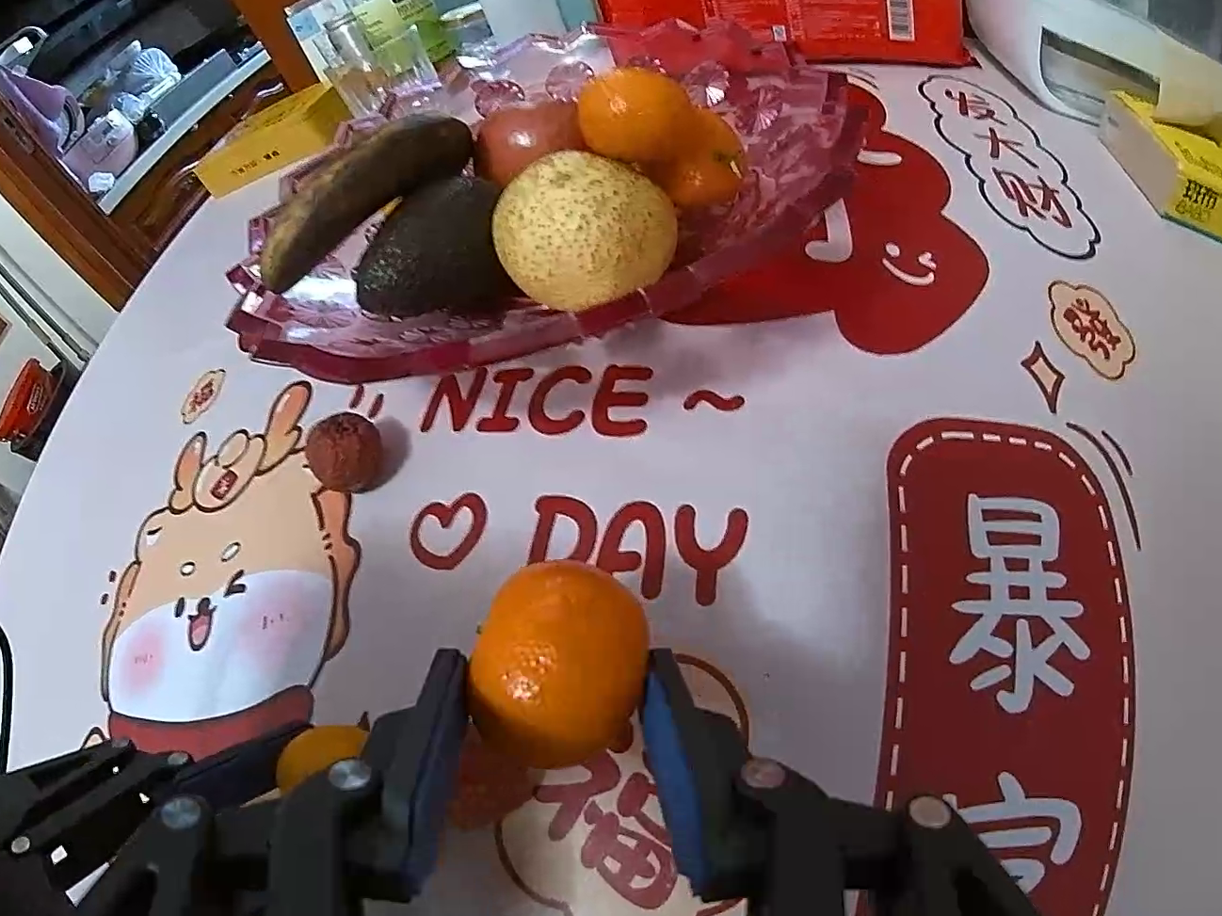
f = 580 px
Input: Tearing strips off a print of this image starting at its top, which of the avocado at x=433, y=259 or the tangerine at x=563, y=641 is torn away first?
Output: The avocado.
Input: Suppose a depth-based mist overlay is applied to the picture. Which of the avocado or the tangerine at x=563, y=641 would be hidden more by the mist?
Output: The avocado.
